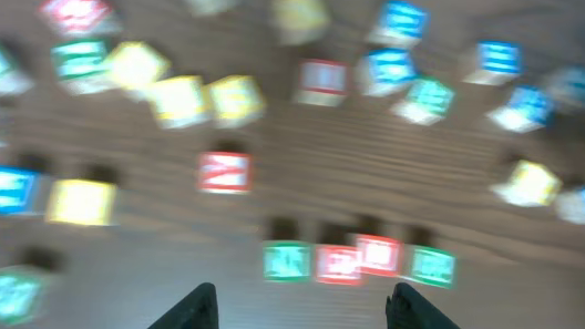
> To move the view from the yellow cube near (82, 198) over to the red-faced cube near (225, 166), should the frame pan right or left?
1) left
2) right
2
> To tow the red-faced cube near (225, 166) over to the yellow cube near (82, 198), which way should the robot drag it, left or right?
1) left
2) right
1
